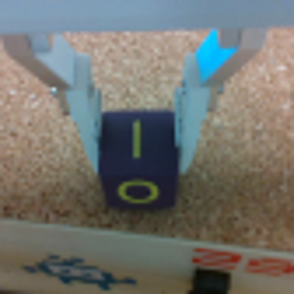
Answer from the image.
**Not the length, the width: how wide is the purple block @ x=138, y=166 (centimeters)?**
3.6 centimeters

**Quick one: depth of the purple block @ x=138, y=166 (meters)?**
0.172 meters

